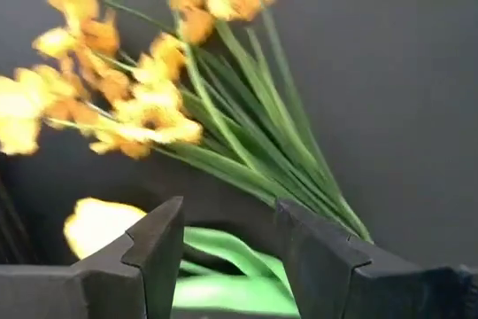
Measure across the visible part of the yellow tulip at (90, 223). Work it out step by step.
Physical size ~ 3.1 cm
Edge pixels: (67, 240), (120, 203)
Size in the image = sqrt((120 - 67)**2 + (240 - 203)**2) = 65 px
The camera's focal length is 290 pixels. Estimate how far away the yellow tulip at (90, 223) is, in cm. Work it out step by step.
Depth = focal length * physical size / size in the image = 290 * 3.1 / 65 = 13.8 cm
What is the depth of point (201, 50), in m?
0.151
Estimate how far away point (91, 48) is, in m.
0.138
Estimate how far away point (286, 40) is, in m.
0.152
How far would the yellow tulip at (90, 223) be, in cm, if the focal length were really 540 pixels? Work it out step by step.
Depth = focal length * physical size / size in the image = 540 * 3.1 / 65 = 25.8 cm
